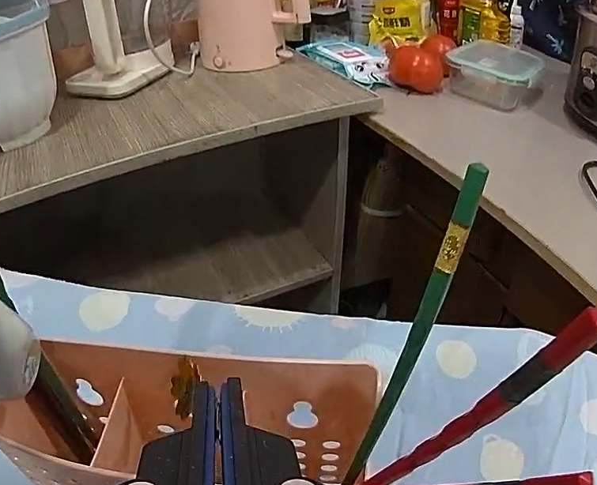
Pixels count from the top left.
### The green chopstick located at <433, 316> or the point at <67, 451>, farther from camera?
The point at <67, 451>

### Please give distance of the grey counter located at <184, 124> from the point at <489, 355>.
46.9 cm

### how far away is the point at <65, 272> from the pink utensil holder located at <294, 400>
80.6 cm

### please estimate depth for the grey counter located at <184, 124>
62.7 cm

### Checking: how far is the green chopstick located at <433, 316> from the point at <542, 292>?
49.9 cm

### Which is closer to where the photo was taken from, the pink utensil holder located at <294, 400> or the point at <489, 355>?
The pink utensil holder located at <294, 400>

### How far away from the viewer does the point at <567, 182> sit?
57.2 cm

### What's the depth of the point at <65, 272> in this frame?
89.3 cm

